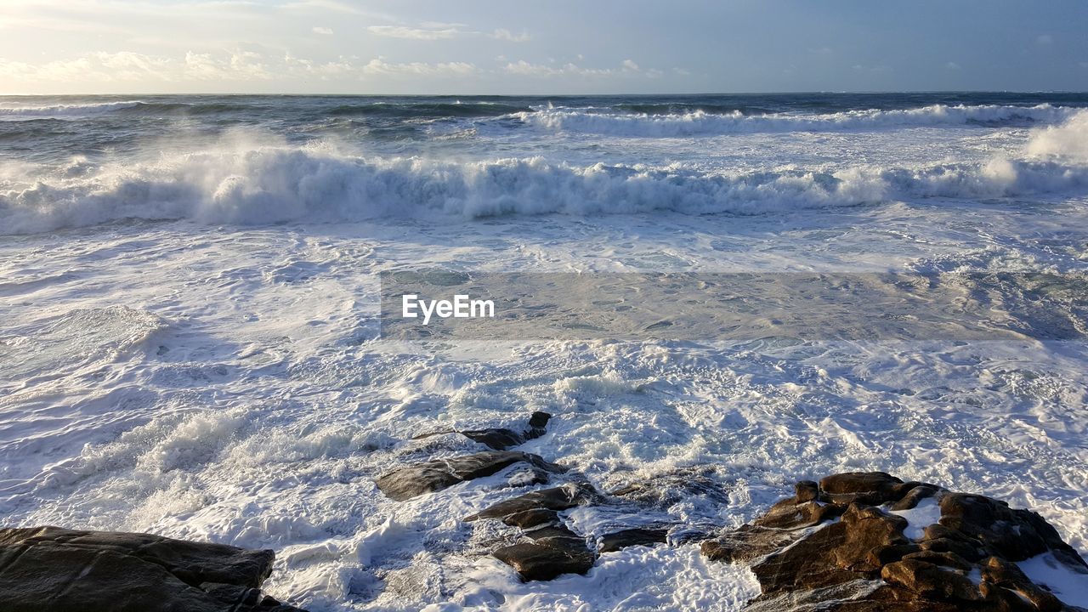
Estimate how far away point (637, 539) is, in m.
3.449
